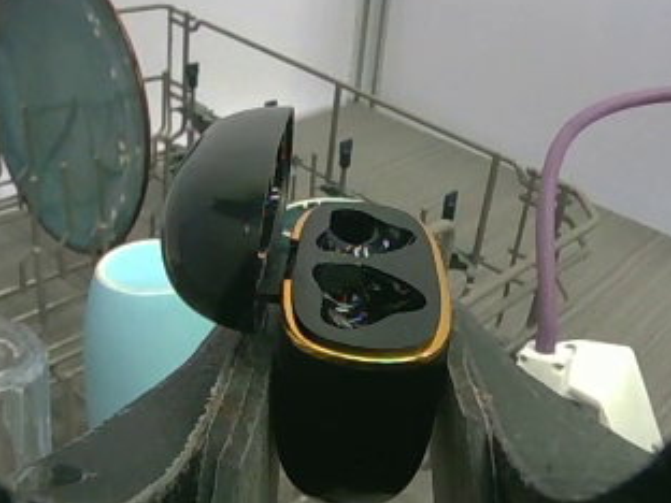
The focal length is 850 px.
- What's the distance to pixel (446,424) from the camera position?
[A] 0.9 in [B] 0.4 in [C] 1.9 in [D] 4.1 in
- [D] 4.1 in
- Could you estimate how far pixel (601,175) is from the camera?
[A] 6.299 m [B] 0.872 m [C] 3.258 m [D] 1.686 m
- [B] 0.872 m
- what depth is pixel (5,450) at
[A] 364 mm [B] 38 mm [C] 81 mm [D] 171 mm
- [A] 364 mm
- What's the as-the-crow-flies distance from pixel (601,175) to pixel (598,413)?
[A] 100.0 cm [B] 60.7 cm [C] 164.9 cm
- [B] 60.7 cm
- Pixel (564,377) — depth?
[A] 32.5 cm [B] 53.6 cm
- [A] 32.5 cm
